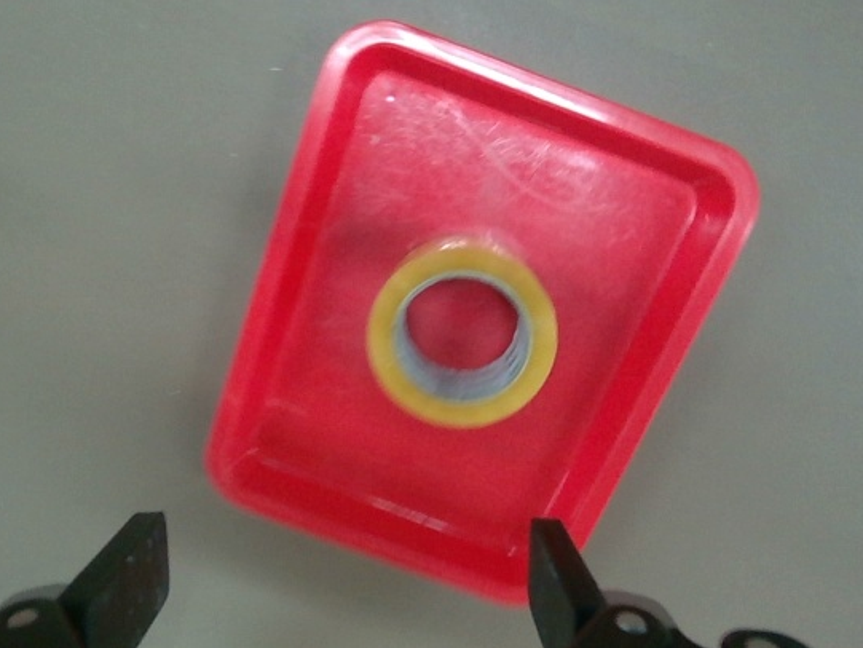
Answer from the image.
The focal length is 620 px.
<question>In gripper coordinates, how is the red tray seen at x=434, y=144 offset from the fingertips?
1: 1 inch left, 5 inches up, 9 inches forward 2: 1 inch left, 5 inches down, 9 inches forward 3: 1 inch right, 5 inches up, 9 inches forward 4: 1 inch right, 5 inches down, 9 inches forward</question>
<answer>3: 1 inch right, 5 inches up, 9 inches forward</answer>
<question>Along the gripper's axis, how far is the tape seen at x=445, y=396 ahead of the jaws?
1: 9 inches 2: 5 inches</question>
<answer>1: 9 inches</answer>
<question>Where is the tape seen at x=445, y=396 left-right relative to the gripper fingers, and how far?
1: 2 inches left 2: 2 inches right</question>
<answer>2: 2 inches right</answer>
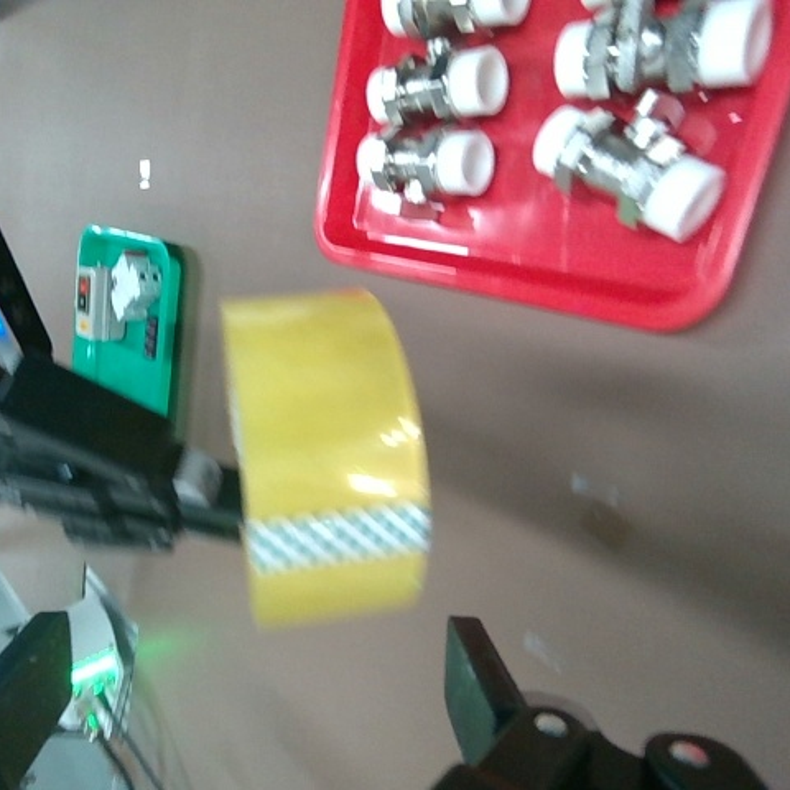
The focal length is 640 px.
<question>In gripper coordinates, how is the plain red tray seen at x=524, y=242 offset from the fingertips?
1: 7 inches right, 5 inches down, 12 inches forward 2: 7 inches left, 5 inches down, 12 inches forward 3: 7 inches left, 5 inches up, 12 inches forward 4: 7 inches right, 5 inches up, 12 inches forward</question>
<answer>4: 7 inches right, 5 inches up, 12 inches forward</answer>
